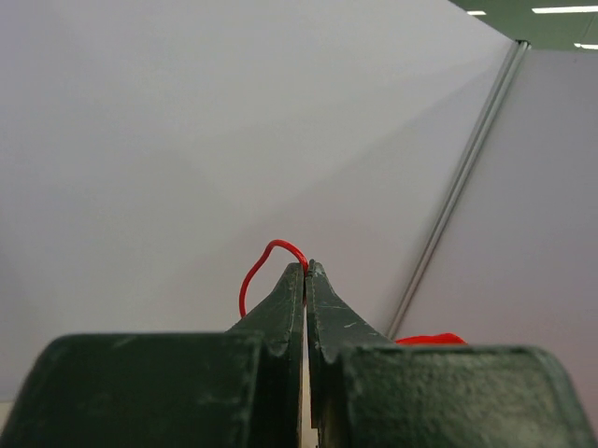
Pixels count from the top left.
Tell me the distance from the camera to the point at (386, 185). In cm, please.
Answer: 90.7 cm.
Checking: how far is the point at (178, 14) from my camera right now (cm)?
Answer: 54.9 cm.
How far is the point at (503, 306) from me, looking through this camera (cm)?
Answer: 89.3 cm.
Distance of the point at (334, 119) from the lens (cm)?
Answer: 75.5 cm.
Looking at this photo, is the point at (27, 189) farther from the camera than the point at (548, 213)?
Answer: No.
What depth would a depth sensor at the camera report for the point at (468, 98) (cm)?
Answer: 90.9 cm.
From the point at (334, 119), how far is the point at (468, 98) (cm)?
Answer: 39.6 cm.
